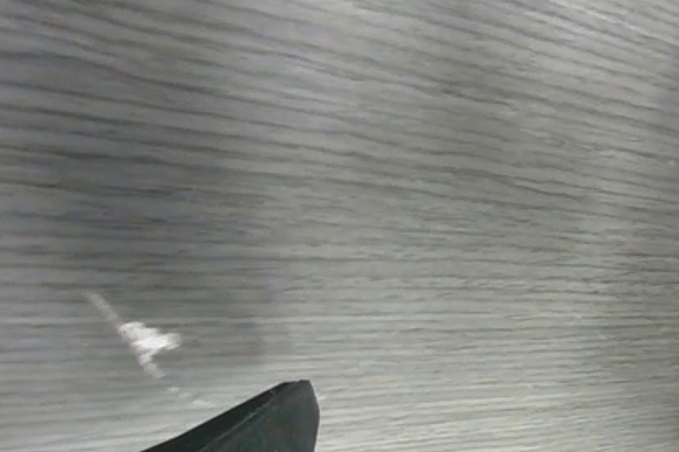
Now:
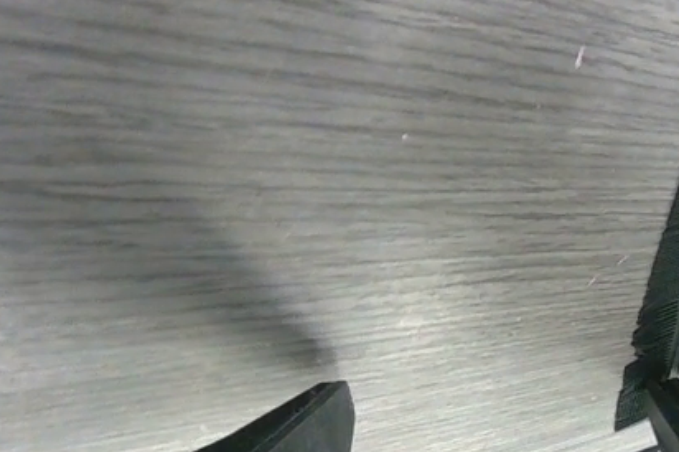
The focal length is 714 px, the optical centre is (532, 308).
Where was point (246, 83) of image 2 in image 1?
[608, 128]
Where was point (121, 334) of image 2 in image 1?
[515, 294]
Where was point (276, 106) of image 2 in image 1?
[617, 142]
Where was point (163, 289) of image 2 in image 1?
[542, 262]
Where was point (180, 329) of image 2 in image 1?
[541, 295]
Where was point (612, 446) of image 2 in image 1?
out of view
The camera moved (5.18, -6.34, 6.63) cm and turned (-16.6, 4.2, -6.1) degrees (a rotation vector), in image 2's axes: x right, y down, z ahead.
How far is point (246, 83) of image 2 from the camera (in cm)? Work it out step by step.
Same point in image 1: (608, 128)
Lens distortion: small
Without the rotation = (608, 128) rotated by (16.6, -4.2, 6.1) degrees = (594, -106)
Shift in x = 594 - 246 = 348 px
Pixels from centre = 594 - 532 = 62 px
Depth = (focal length * move right - pixels from centre * move ahead) / shift = (714 * 5.18 - 62 * 6.63) / 348 = (3698.52 - 411.06) / 348 = 3287.46 / 348 = 9.4 cm
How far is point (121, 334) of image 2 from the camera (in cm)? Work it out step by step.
Same point in image 1: (515, 294)
Lens distortion: small
Without the rotation = (515, 294) rotated by (16.6, -4.2, 6.1) degrees = (473, 75)
Shift in x = 473 - 121 = 352 px
Pixels from centre = 473 - 532 = -59 px
Depth = (focal length * move right - pixels from centre * move ahead) / shift = (714 * 5.18 - (-59) * 6.63) / 352 = (3698.52 - (-391.17)) / 352 = 4089.69 / 352 = 11.6 cm
